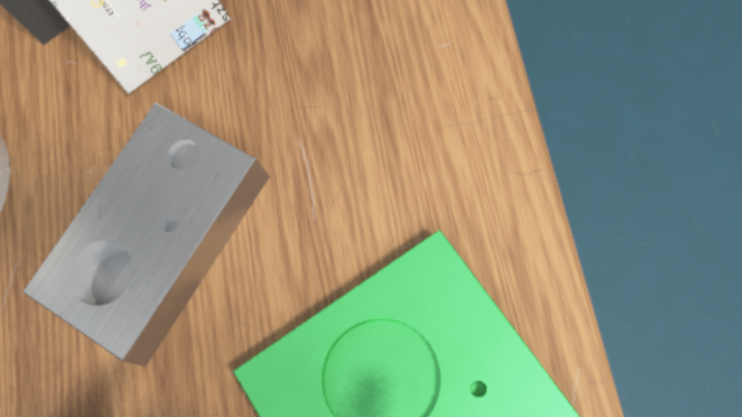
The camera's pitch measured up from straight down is 19°.
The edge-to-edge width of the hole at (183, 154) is 1 centimetre.
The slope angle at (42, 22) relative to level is 90°.
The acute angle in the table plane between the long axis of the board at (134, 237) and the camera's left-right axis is 59°.
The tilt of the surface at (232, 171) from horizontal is 1°.
